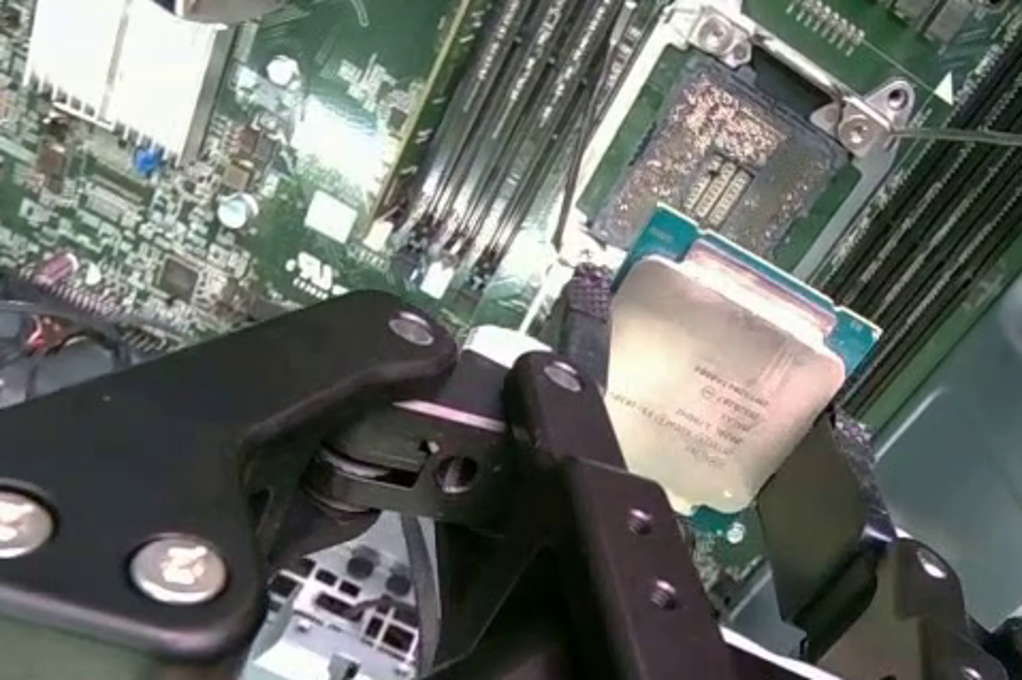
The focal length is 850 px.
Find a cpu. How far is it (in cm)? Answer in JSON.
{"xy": [720, 382], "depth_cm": 14.8}
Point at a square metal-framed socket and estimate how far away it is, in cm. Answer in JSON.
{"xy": [737, 137], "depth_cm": 23.5}
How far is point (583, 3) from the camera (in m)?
0.220
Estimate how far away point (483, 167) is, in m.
0.242
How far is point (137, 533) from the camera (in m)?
0.062
